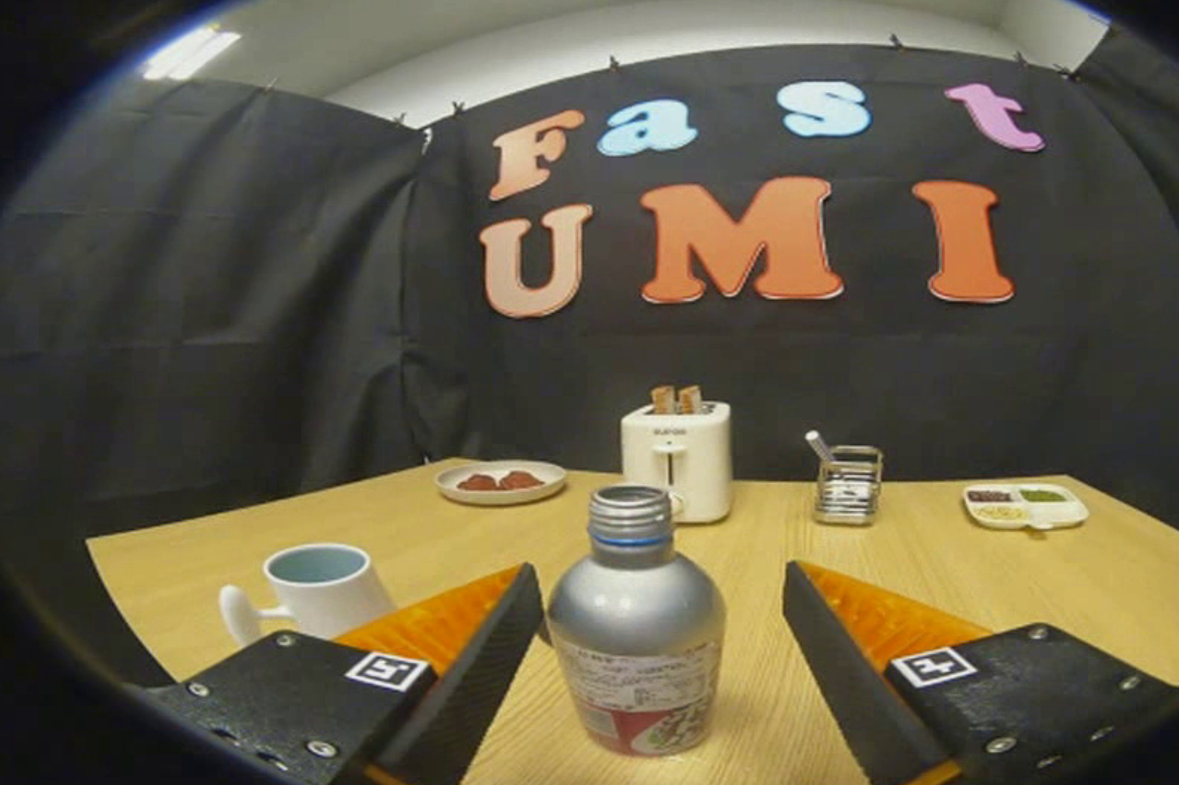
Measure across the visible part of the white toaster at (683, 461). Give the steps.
Actual span ≈ 12.5 cm
Edge pixels: (623, 461), (731, 461)
Span in the image = 731 - 623 = 108 px
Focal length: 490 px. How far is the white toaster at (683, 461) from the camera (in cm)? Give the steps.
Distance from the camera = focal length × actual span / span in the image = 490 × 12.5 / 108 = 56.7 cm
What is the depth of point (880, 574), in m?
0.380
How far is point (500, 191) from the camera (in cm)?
93.0
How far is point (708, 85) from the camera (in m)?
0.756
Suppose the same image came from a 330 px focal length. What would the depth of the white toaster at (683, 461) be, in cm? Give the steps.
Distance from the camera = focal length × actual span / span in the image = 330 × 12.5 / 108 = 38.2 cm
